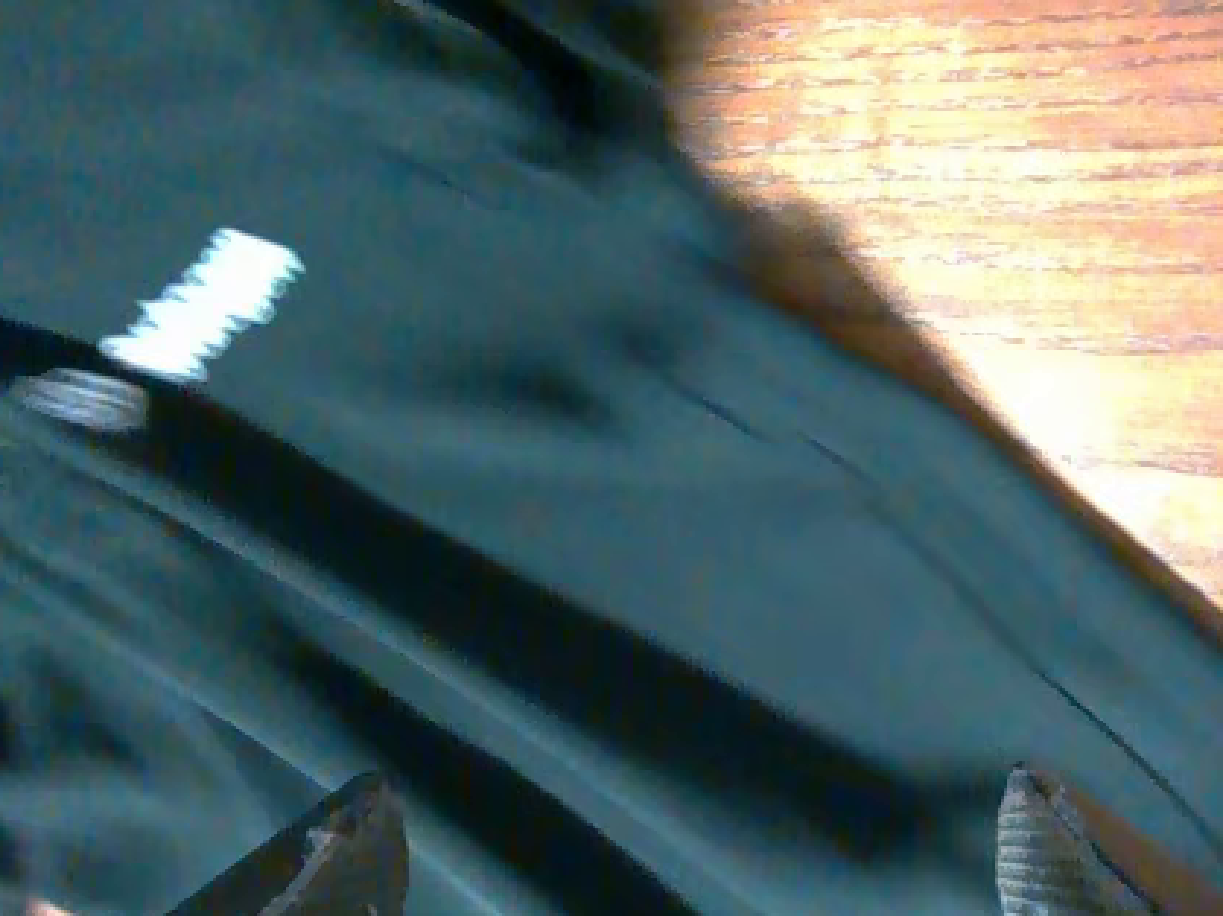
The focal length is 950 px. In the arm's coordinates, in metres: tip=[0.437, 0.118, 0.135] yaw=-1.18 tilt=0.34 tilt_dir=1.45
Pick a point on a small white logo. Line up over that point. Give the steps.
Small white logo: at (226, 296)
Spot straight below the gripper: (876, 496)
Error right in the picture ≈ -0.187 m
Error up in the picture ≈ 0.043 m
Picture right, in the arm's axes = (cos(yaw), sin(yaw)) = (cos(-1.18), sin(-1.18)) = (0.381, -0.925)
Picture up, in the arm's axes = (-sin(yaw), cos(yaw)) = (0.925, 0.381)
Move = error right · picture right + error up · picture up = -0.187 · (0.381, -0.925) + 0.043 · (0.925, 0.381) = (-0.031, 0.189) m
Goal = tip + move = (0.437, 0.118) + (-0.031, 0.189) = (0.406, 0.307) m
Length of the move = √((-0.031)² + 0.189²) = 0.192 m
Already lined up (within 0.02 m)? 0.192 ≥ 0.02, so no
